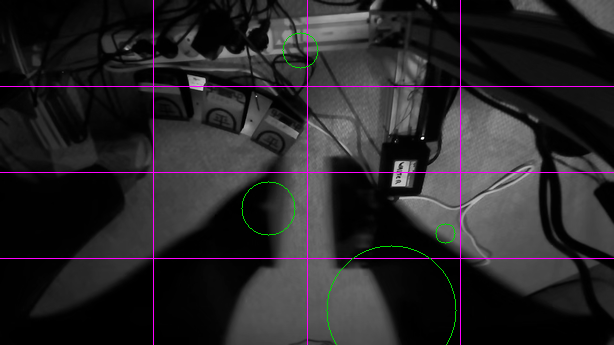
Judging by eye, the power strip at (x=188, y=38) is 45.4 centimetres from the camera.
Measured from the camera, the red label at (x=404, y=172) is 60.1 centimetres away.
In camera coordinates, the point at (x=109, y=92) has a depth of 60.1 centimetres.
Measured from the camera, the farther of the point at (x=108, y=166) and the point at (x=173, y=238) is the point at (x=173, y=238).
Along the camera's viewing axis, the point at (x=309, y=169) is 71.2 centimetres out.
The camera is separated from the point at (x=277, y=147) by 63.6 centimetres.
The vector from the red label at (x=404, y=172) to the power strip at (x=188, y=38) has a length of 51.2 centimetres.
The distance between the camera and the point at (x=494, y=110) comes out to 63.0 centimetres.
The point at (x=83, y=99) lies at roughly 60.7 centimetres from the camera.
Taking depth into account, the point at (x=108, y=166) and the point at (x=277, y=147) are 40.5 centimetres apart.
